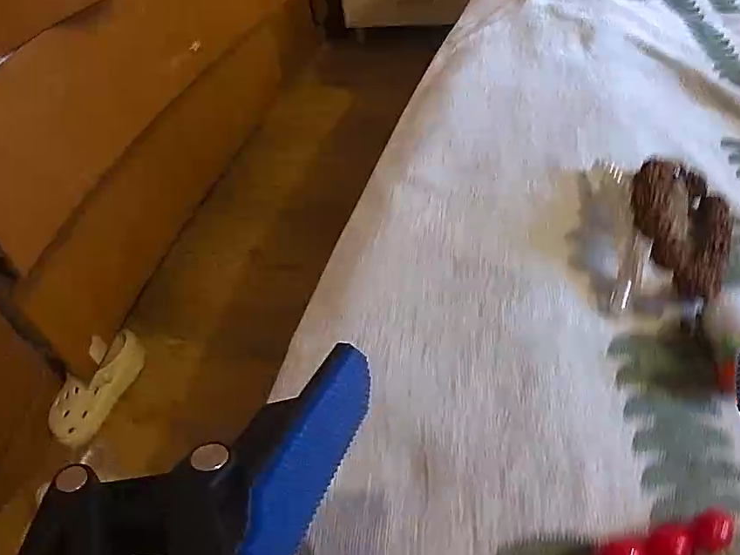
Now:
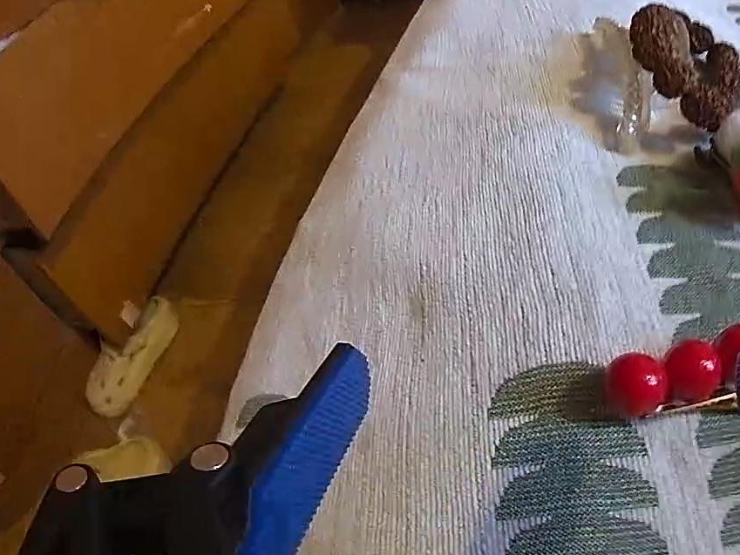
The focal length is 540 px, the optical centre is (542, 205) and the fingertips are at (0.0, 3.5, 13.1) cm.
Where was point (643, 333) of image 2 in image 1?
[625, 510]
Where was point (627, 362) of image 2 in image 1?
[611, 538]
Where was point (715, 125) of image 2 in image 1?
[703, 298]
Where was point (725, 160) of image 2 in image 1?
[710, 344]
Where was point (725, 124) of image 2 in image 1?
[713, 302]
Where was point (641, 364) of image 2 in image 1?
[623, 540]
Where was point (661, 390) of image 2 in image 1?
out of view
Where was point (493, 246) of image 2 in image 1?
[491, 417]
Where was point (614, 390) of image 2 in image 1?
out of view
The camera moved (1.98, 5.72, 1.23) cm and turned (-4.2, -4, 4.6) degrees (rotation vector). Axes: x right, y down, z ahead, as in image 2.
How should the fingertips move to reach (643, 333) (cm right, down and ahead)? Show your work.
Match in image 1: (625, 510)
Lens distortion: too large to triangulate
Estimated depth ≈ 17.7 cm
Right of the camera = (x - centre x) · depth / focal length = (643 - 542) · 17.7 / 540 = 3.3 cm
Down from the camera = (y - centre y) · depth / focal length = (333 - 205) · 17.7 / 540 = 4.2 cm
From the fingertips = (right, down, depth) - fingertips = (3.3, 4.2, 17.7) - (0.0, 3.5, 13.1) = (3.3, 0.7, 4.6) cm
Between the fingers? no
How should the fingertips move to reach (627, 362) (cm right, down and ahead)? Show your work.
Match in image 1: (611, 538)
Lens distortion: too large to triangulate
Estimated depth ≈ 14.9 cm
Right of the camera ≈ 2.4 cm
Down from the camera ≈ 4.5 cm
From the fingertips = (right, down, depth) - fingertips = (2.4, 4.5, 14.9) - (0.0, 3.5, 13.1) = (2.4, 1.0, 1.8) cm
Between the fingers? maybe
